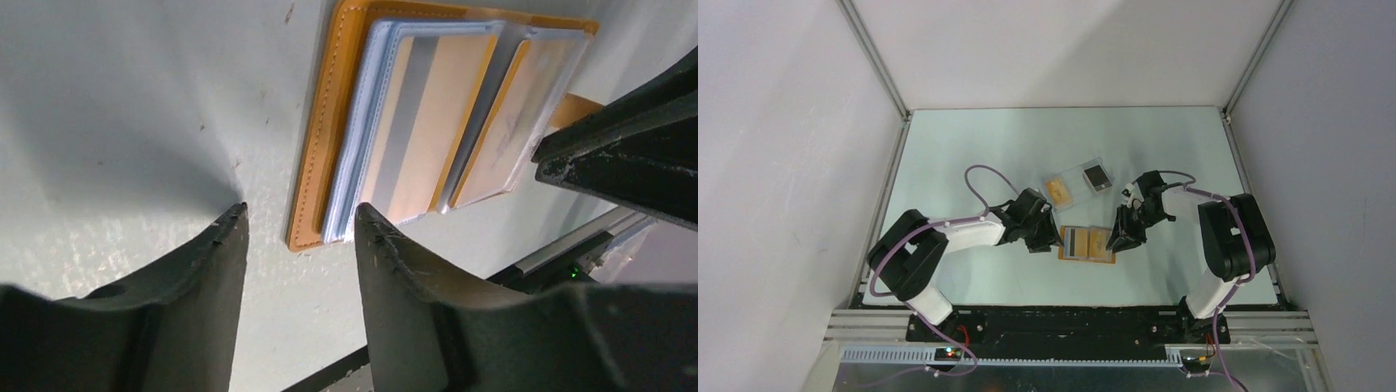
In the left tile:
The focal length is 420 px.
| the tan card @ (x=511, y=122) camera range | 202 millimeters. |
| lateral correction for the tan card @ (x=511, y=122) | 103 millimeters to the right. |
